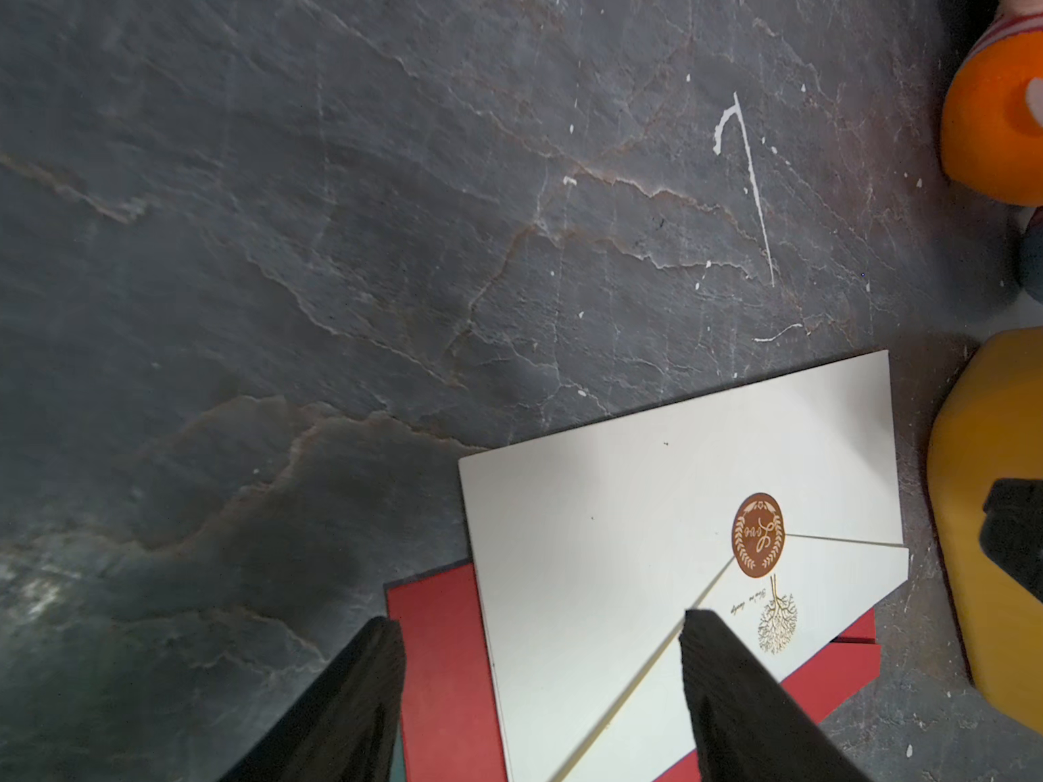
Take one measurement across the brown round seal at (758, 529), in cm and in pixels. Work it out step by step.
Actual size ≈ 3.2 cm
Edges: (758, 493), (758, 577)
Apparent size = 577 - 493 = 84 px
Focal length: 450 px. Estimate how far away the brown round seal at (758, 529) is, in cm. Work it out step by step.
Distance = focal length * actual size / apparent size = 450 * 3.2 / 84 = 17.1 cm
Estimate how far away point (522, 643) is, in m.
0.130
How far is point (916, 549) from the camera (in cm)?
25.8
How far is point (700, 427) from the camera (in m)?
0.166
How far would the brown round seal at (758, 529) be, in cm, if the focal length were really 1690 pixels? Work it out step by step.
Distance = focal length * actual size / apparent size = 1690 * 3.2 / 84 = 64.4 cm
